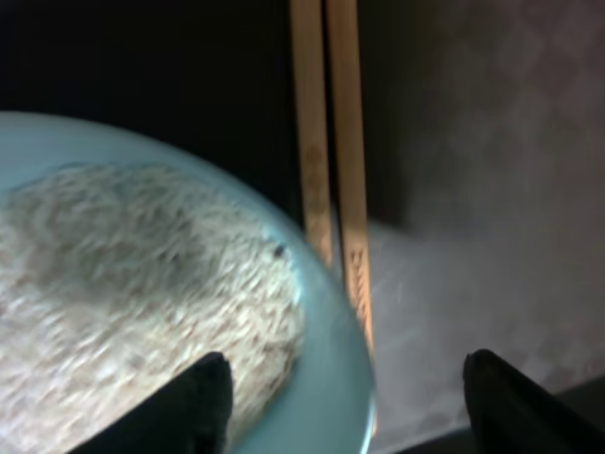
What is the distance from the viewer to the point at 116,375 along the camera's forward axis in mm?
121

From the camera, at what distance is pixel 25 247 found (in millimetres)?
111

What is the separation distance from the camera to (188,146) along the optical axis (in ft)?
0.367

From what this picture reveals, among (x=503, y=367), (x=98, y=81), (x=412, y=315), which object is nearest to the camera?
(x=503, y=367)

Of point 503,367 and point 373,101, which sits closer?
point 503,367

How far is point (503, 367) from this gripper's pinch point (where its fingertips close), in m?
0.036

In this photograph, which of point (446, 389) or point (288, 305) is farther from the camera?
point (446, 389)

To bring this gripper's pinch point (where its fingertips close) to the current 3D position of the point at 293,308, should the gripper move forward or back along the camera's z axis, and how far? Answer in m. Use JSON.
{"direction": "forward", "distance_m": 0.028}

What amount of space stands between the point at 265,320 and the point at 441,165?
70mm

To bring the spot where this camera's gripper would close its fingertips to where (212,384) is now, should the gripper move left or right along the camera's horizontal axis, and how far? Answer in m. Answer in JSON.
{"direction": "left", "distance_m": 0.029}

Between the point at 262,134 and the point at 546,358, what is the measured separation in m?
0.131

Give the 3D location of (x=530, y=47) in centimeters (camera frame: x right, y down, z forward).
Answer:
(6.3, -5.0, 10.8)

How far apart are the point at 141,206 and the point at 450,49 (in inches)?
3.62

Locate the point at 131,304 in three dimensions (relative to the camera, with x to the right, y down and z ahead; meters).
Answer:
(-0.046, 0.021, 0.117)

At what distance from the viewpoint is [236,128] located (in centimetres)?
11.1

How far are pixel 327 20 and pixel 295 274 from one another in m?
0.068

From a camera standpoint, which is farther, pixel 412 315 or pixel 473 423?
pixel 412 315

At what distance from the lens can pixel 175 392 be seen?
76 mm

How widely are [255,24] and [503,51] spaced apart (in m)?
0.067

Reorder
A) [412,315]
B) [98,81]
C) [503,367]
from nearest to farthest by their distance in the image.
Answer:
1. [503,367]
2. [98,81]
3. [412,315]

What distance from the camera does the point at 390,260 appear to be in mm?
127

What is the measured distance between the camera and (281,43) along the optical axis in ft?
0.344

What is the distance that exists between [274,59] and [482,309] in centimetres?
10.4

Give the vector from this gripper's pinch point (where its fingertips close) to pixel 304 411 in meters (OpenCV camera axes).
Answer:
(-0.008, 0.019, 0.023)

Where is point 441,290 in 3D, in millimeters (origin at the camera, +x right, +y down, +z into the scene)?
(46, 21, 132)

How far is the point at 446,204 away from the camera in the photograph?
0.122m

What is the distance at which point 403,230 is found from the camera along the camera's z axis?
12.4 cm
